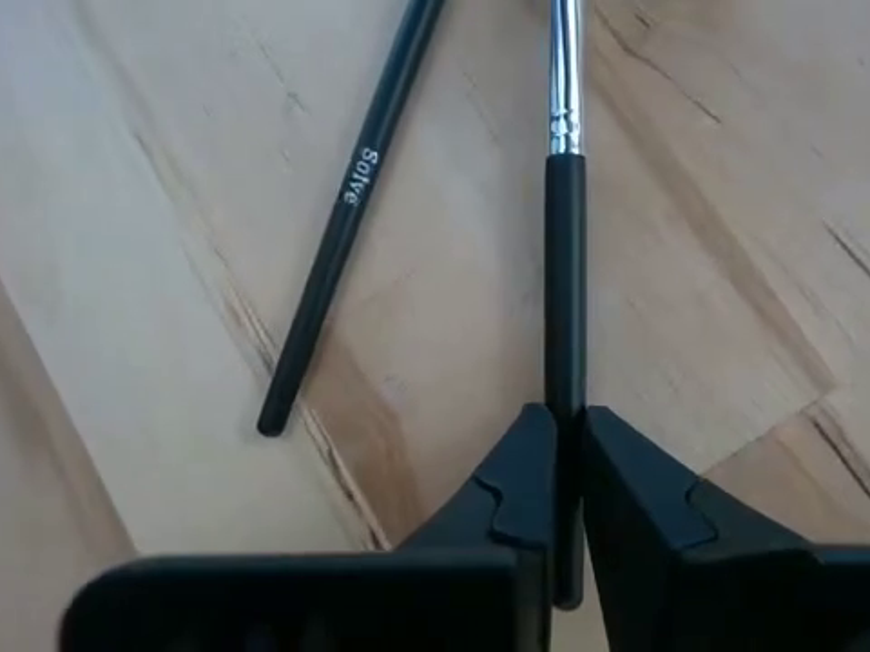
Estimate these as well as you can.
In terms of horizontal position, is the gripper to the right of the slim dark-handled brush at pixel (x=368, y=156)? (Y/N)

Y

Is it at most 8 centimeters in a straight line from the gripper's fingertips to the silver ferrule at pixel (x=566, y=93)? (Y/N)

Y

